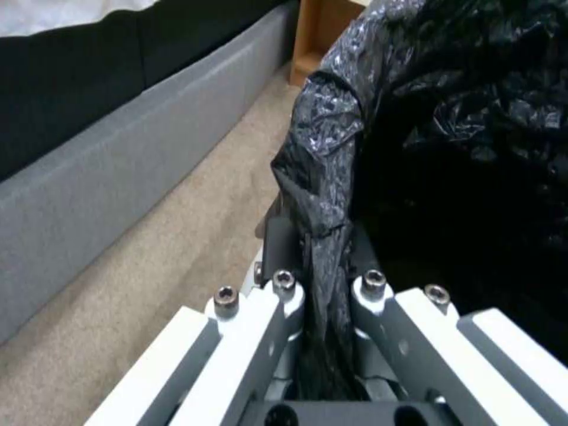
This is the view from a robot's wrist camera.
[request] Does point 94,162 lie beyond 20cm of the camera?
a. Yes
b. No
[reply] a. Yes
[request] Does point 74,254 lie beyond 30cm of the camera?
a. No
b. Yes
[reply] b. Yes
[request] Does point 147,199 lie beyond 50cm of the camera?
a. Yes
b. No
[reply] a. Yes
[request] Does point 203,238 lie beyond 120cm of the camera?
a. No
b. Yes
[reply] a. No
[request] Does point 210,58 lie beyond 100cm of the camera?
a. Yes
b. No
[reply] b. No
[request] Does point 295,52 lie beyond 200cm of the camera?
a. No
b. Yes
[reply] a. No
